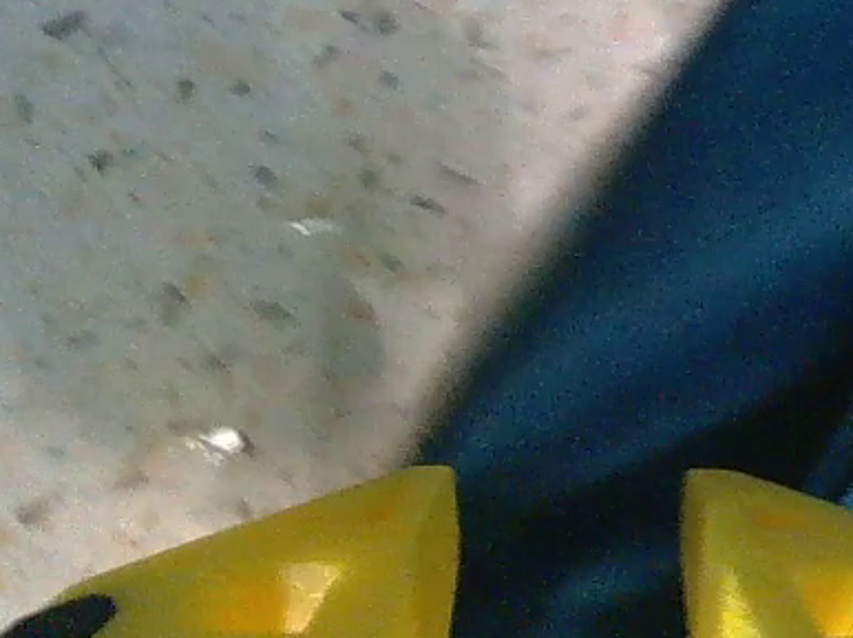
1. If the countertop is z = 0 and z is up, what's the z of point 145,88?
It's 0.0 inches up.
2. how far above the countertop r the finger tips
The drop is 0.8 inches.
